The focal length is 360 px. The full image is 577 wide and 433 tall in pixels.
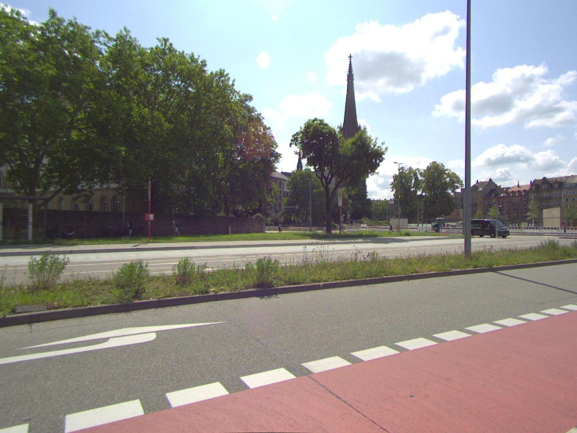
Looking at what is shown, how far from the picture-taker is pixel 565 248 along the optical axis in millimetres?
15290

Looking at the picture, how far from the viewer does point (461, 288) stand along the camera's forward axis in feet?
25.4

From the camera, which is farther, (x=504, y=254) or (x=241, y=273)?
(x=504, y=254)

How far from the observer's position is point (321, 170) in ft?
117

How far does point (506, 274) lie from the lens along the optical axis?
1002cm

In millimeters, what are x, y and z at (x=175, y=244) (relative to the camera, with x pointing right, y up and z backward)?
(-6220, -1450, -19146)

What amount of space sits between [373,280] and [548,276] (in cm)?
490

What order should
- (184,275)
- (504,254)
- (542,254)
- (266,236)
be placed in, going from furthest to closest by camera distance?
(266,236)
(542,254)
(504,254)
(184,275)

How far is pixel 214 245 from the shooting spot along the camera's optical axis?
20084 millimetres

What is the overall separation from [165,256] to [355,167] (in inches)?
884

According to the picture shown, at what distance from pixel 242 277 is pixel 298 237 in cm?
1846

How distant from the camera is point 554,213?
66688mm

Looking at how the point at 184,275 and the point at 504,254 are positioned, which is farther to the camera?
the point at 504,254

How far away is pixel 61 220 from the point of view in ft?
92.5

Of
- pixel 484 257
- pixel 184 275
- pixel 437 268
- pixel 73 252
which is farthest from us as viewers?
pixel 73 252

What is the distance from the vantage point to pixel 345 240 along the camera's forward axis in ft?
84.1

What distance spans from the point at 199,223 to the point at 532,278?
37.6 m

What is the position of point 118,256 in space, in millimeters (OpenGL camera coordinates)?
(-7345, -1639, -14897)

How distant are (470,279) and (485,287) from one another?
1.07 m

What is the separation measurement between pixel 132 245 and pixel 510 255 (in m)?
16.6

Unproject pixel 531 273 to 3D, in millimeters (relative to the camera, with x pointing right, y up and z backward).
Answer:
(6763, -1517, -10262)

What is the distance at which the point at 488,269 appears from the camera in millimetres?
10769

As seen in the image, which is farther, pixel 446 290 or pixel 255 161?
pixel 255 161
